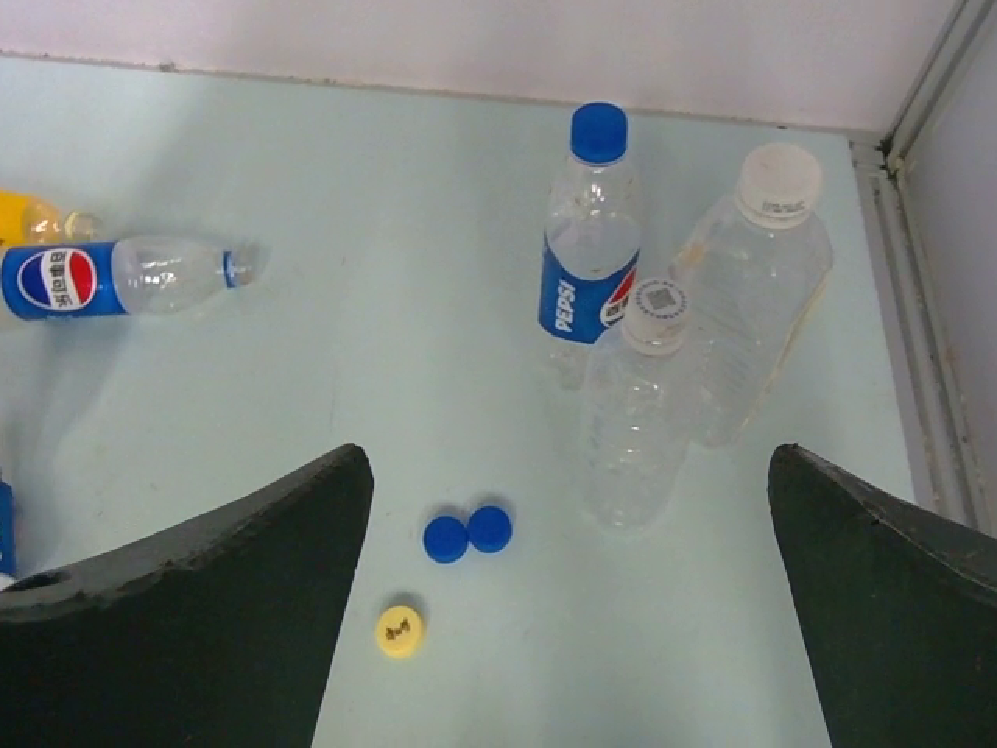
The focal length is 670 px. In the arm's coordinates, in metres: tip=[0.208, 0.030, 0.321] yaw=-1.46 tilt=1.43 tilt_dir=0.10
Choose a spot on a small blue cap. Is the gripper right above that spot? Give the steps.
Small blue cap: pixel (488, 522)
Spot straight below the gripper: (555, 667)
Offset right in the picture: about -0.046 m
Offset up in the picture: about 0.091 m
Picture right, in the arm's axes = (cos(yaw), sin(yaw)) = (cos(-1.46), sin(-1.46)) = (0.111, -0.994)
Picture up, in the arm's axes = (-sin(yaw), cos(yaw)) = (0.994, 0.111)
Move = offset right * picture right + offset up * picture up = -0.046 * (0.111, -0.994) + 0.091 * (0.994, 0.111) = (0.085, 0.056) m
Target = tip + move = (0.208, 0.030) + (0.085, 0.056) = (0.293, 0.086) m
Length of the move = sqrt(0.085^2 + 0.056^2) = 0.102 m
Lined up (within 0.02 m)? 0.102 >= 0.02, so no
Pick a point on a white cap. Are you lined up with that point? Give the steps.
White cap: pixel (776, 195)
Spot straight below the gripper: (555, 667)
Offset right in the picture: about 0.103 m
Offset up in the picture: about 0.180 m
Picture right, in the arm's axes = (cos(yaw), sin(yaw)) = (cos(-1.46), sin(-1.46)) = (0.111, -0.994)
Picture up, in the arm's axes = (-sin(yaw), cos(yaw)) = (0.994, 0.111)
Move = offset right * picture right + offset up * picture up = 0.103 * (0.111, -0.994) + 0.180 * (0.994, 0.111) = (0.190, -0.082) m
Target = tip + move = (0.208, 0.030) + (0.190, -0.082) = (0.398, -0.052) m
Length of the move = sqrt(0.190^2 + (-0.082)^2) = 0.207 m
Lined up (within 0.02 m)? 0.207 >= 0.02, so no
